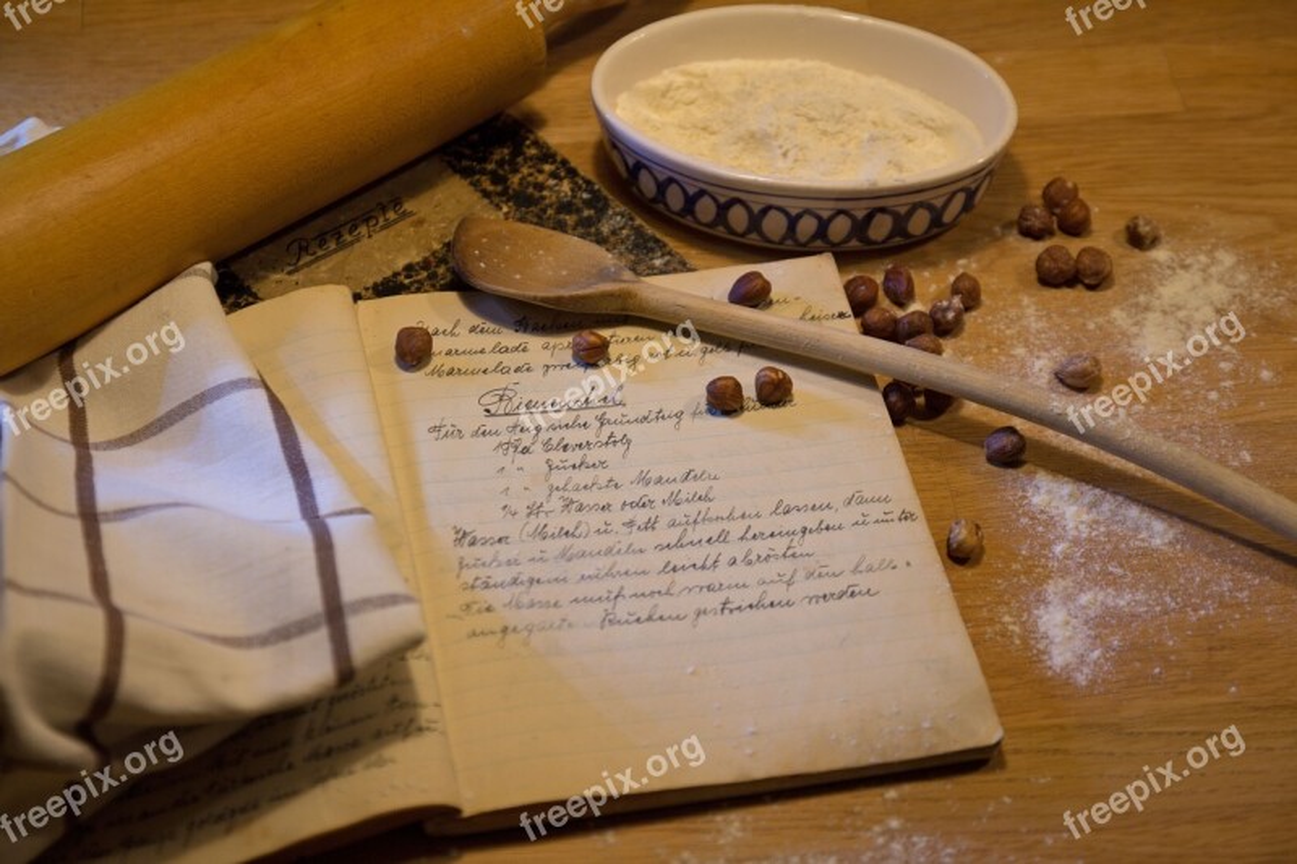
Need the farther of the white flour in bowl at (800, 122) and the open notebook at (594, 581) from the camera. white flour in bowl
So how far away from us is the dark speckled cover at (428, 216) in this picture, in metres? 0.587
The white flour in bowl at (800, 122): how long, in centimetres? 13.6
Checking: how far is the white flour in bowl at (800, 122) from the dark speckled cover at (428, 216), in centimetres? 14.2
